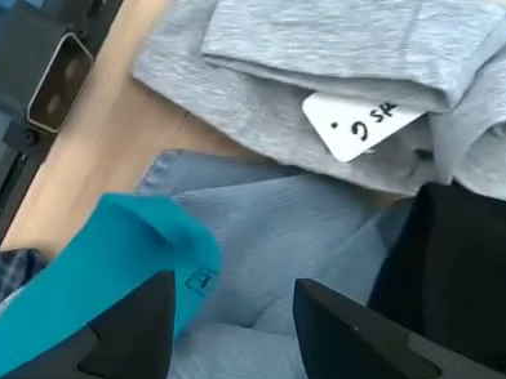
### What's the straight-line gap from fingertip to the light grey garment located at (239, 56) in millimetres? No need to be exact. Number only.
123

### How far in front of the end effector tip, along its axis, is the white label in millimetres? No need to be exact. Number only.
95

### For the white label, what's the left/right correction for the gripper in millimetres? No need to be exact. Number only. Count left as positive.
-61

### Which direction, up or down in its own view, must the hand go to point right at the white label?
up

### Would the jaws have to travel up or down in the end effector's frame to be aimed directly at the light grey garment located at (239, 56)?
up

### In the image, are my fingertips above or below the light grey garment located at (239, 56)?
below

